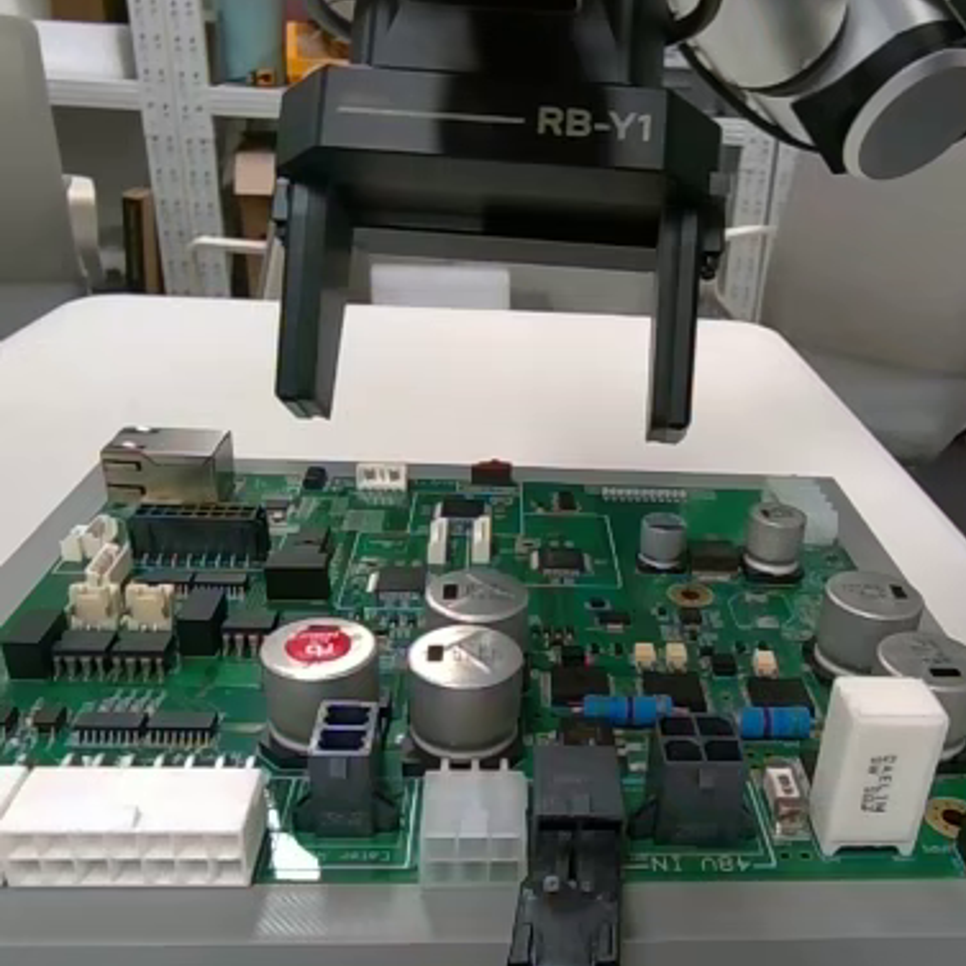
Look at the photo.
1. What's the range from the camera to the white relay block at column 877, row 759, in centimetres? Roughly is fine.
14
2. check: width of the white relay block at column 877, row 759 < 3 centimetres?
yes
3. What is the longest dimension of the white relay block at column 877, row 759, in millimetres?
25
